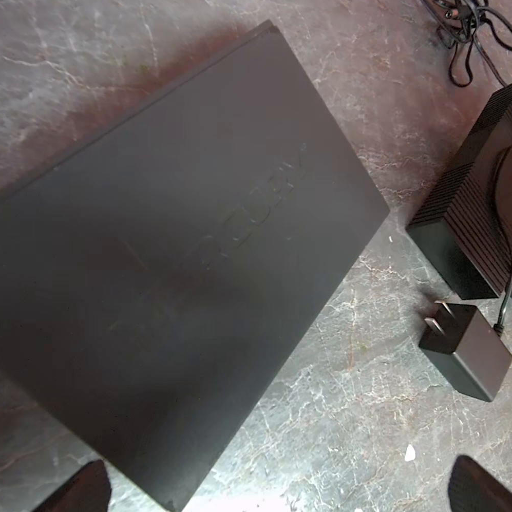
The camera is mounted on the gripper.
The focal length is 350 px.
If the switch is pushed straight away from the ribbed black power brick seen at column 489, row 188, which way does the switch slide in the image, right or left? Answer: Left
Nudging the switch sideways with fingers on its left side in the camera's view: toward the gripper or away from the gripper? Answer: Toward the gripper
With one ping from a sonar on the camera, would it pick up the echo off the switch after the one off the ribbed black power brick seen at column 489, row 188? Answer: No
If a lamp at the camera lit two equally pale objects, which would get more light, the ribbed black power brick seen at column 489, row 188 or the switch? Answer: The switch
Which direction, left or right, would the ribbed black power brick seen at column 489, row 188 travel in this view if relocated to the gripper's other side? Answer: Left
